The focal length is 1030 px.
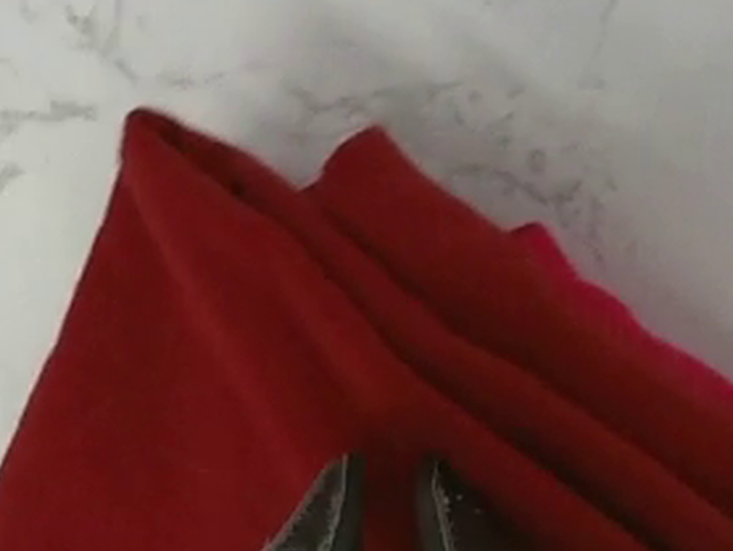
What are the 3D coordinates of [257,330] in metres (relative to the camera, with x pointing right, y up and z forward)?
(-0.017, -0.009, 0.164)

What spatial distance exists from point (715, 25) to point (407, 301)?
76 millimetres

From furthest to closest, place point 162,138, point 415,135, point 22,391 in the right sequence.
1. point 22,391
2. point 415,135
3. point 162,138

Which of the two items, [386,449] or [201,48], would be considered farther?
[201,48]

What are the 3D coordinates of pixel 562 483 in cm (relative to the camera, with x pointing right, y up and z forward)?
(3.0, -3.1, 15.2)

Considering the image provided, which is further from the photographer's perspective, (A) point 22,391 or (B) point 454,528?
(A) point 22,391

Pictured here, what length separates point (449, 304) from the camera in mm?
160

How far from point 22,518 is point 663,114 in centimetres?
14.3

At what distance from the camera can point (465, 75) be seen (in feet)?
0.67

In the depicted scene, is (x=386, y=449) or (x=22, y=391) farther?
(x=22, y=391)

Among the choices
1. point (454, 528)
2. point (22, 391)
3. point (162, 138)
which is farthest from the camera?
point (22, 391)

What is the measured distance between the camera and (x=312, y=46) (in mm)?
220

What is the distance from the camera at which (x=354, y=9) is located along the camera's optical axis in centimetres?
21.6

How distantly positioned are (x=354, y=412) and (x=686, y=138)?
0.263 ft

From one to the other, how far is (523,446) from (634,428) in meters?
0.02

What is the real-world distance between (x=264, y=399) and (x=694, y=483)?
0.07 meters

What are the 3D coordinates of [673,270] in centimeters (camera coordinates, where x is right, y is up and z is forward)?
(5.6, 0.1, 18.5)

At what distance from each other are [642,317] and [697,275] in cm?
1.2

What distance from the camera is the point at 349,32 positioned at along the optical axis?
0.709ft

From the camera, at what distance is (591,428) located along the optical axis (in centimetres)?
15.6

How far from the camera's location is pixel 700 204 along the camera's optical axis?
183 mm

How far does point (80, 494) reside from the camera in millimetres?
191

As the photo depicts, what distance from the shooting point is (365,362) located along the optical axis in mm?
154
